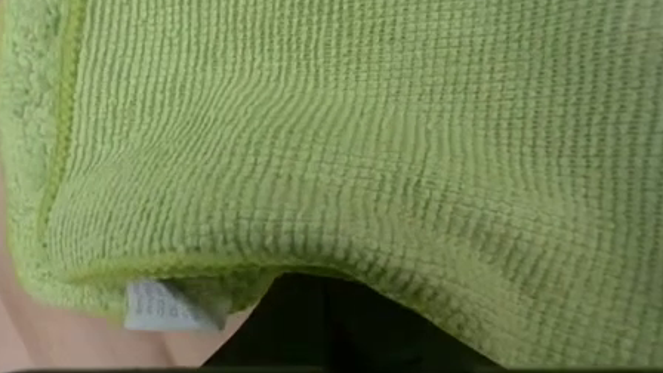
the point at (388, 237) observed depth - 0.089 m
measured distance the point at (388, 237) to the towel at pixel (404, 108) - 0.031 m
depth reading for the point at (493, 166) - 0.102 m
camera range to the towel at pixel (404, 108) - 0.105 m
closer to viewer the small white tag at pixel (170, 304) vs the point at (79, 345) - the small white tag at pixel (170, 304)
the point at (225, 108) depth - 0.106 m
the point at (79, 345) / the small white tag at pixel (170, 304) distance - 0.047 m
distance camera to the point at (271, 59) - 0.108 m
